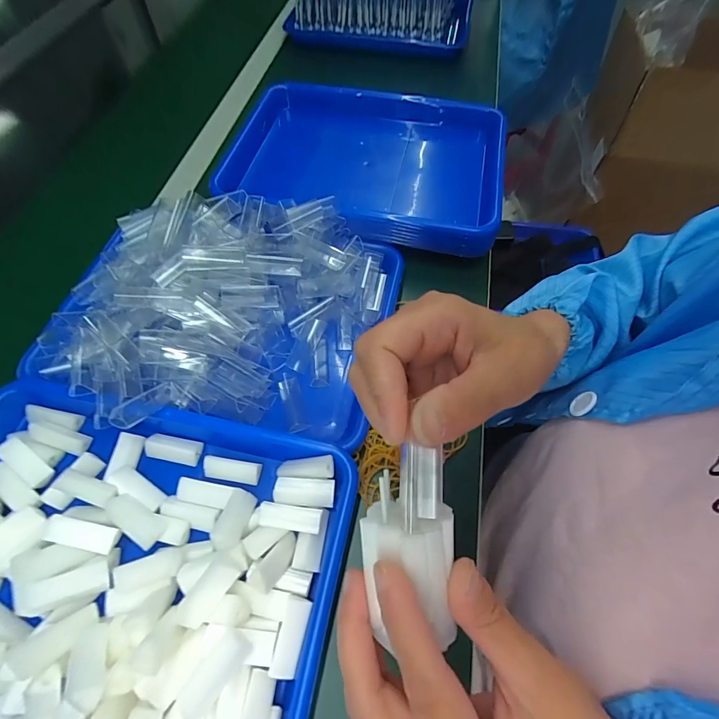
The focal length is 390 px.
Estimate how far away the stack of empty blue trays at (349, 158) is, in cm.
50.2
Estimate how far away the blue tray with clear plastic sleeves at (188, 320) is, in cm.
38.8
